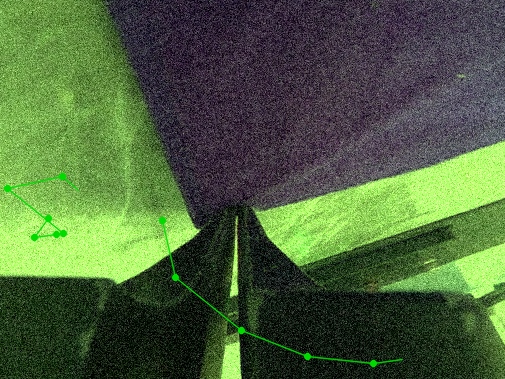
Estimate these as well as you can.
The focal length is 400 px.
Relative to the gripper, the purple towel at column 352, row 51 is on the right.
